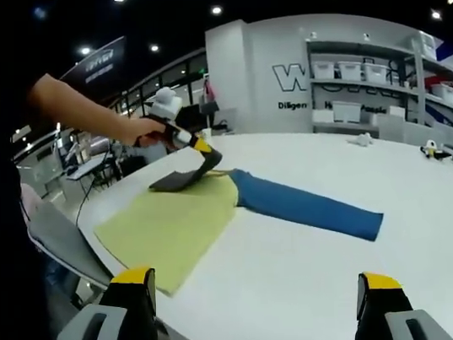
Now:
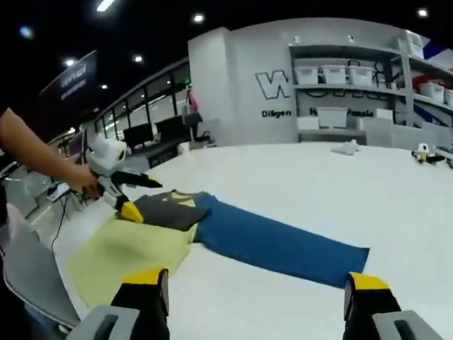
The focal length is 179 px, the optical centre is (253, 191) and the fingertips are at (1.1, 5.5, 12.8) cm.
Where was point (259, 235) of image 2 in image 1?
[294, 201]
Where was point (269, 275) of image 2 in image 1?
[306, 229]
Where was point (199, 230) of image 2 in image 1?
[241, 197]
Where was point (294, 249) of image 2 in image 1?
[323, 211]
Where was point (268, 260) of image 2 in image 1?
[303, 218]
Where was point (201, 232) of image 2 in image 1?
[243, 198]
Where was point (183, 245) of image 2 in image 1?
[227, 210]
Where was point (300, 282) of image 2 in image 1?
[331, 233]
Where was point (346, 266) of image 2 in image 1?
[365, 225]
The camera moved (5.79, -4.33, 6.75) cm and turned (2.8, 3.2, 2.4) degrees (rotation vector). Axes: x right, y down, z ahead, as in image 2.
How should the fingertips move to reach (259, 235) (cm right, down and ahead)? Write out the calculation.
Match in image 1: (294, 201)
Lens distortion: small
Corrected for the turn = (294, 201) rotated by (-2.8, -3.2, -2.4) degrees = (284, 208)
Disparity in y = 208 - 235 = -27 px
Pixels from centre = 208 - 191 = 17 px
Depth = (focal length * move down - pixels from centre * move ahead) / disparity = (179 * (-4.33) - 17 * 6.75) / (-27) = (-775.07 - 114.75) / (-27) = -889.82 / (-27) = 33.0 cm
Right of the camera = (x - centre x) * depth / focal length = (259 - 253) * 33.0 / 179 = 1.1 cm
Down from the camera = (y - centre y) * depth / focal length = (235 - 191) * 33.0 / 179 = 8.1 cm
From the fingertips = (right, down, depth) - fingertips = (1.1, 8.1, 33.0) - (1.1, 5.5, 12.8) = (0.0, 2.6, 20.2) cm
Would closing now pinch that exact spot? no
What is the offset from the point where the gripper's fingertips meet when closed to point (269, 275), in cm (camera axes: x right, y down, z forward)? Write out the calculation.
Match in image 1: (306, 229)
Lens distortion: too large to triangulate
Depth ≈ 23.8 cm
Right of the camera ≈ 2.3 cm
Down from the camera ≈ 12.0 cm
From the fingertips = (right, down, depth) - fingertips = (2.3, 12.0, 23.8) - (1.1, 5.5, 12.8) = (1.2, 6.5, 11.0) cm
Would closing now pinch that exact spot? no
